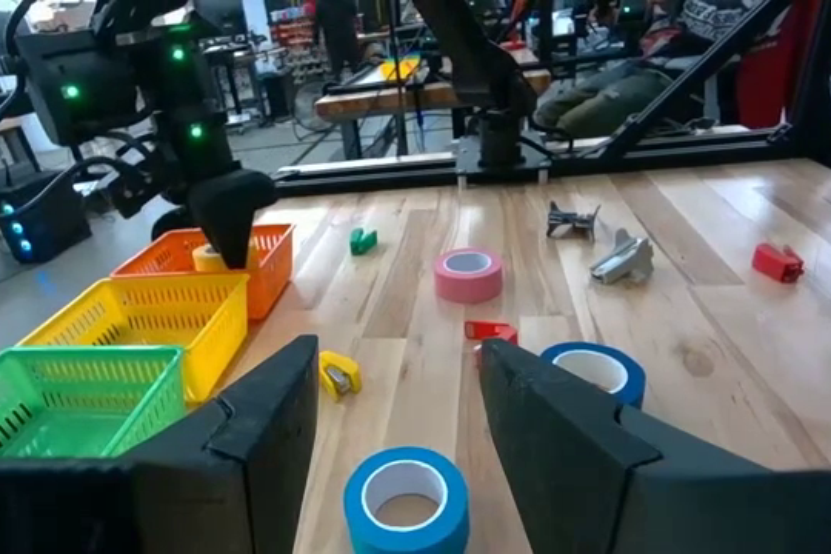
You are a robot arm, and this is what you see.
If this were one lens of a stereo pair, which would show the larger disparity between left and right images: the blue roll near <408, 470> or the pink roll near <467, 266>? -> the blue roll
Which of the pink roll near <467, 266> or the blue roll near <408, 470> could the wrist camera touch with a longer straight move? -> the pink roll
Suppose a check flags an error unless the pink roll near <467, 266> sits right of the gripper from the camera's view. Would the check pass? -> yes
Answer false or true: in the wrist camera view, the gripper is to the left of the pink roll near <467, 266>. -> true
